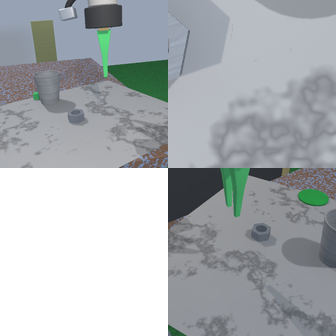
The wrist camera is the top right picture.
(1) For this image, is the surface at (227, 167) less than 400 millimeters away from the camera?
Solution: yes
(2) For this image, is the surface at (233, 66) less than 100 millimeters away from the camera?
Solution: no
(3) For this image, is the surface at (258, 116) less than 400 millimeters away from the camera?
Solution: yes
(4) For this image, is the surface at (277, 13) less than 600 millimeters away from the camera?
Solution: yes
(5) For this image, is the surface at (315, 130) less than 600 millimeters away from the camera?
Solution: yes
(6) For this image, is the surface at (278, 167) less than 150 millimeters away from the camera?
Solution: no
